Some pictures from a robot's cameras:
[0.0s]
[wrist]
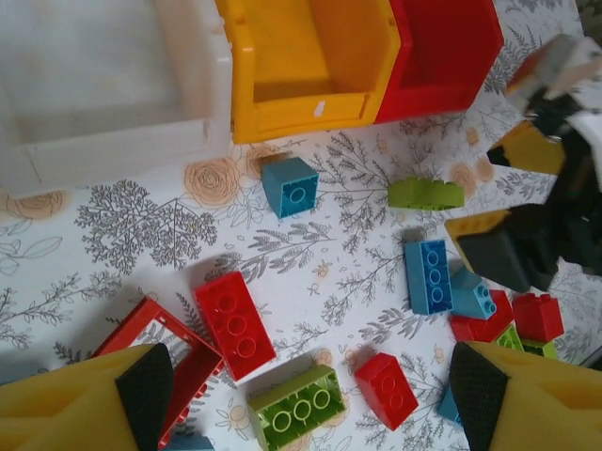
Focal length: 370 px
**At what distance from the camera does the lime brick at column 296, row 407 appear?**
around 0.257 m

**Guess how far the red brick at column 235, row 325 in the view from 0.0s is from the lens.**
around 0.238 m

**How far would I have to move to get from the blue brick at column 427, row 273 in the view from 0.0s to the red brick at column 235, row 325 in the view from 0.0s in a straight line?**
around 0.174 m

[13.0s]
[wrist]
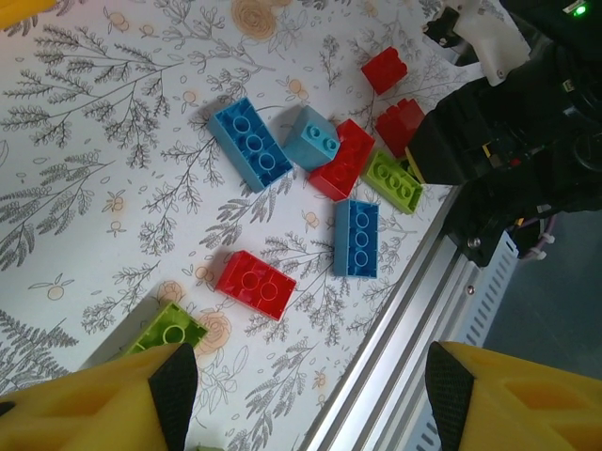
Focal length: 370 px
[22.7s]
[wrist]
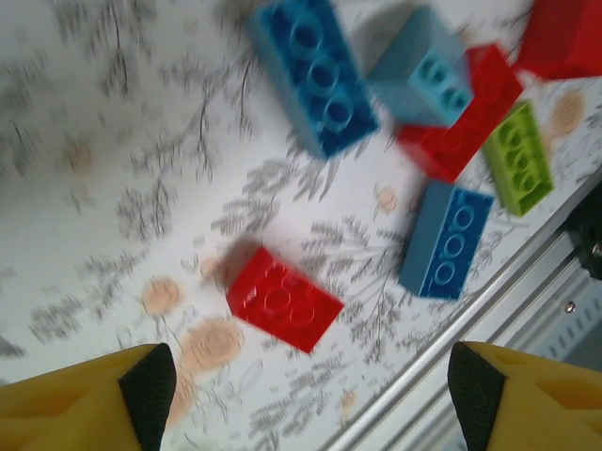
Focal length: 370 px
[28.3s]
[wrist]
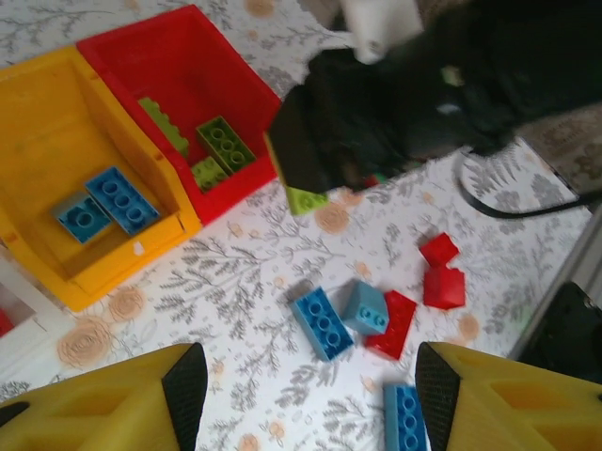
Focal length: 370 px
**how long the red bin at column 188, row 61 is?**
around 0.182 m

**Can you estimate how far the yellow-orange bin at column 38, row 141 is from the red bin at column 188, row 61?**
around 0.165 m

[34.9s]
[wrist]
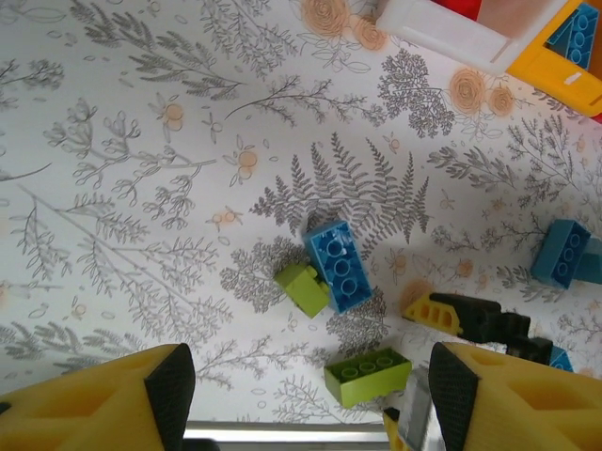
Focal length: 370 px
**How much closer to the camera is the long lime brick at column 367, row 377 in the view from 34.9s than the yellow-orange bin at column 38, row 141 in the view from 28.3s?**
0.060 m

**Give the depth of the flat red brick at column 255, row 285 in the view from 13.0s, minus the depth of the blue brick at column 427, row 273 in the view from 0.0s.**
-0.063 m

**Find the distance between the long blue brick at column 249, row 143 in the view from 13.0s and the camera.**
around 0.278 m

